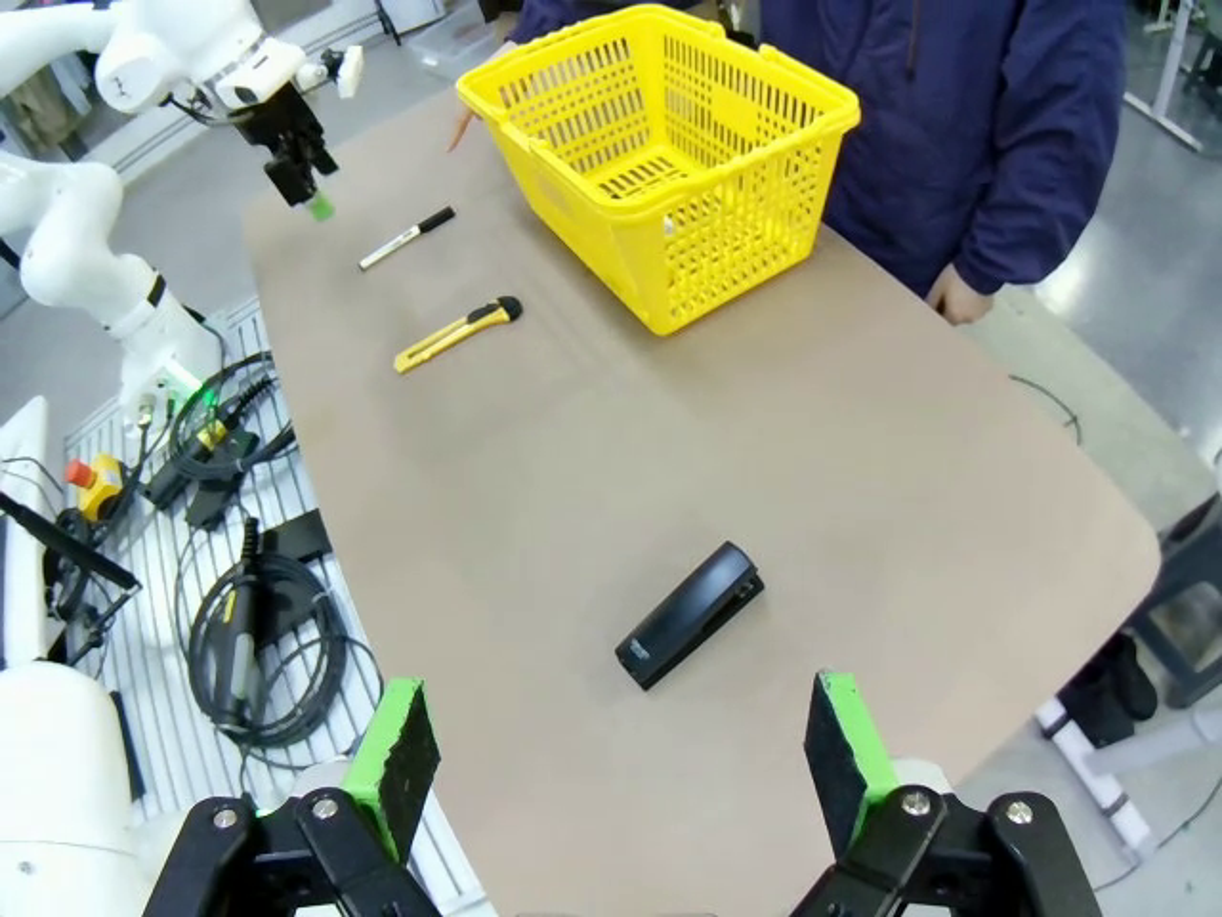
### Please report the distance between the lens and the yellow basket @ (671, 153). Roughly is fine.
79 cm.

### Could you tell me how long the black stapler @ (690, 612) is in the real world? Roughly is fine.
11 cm.

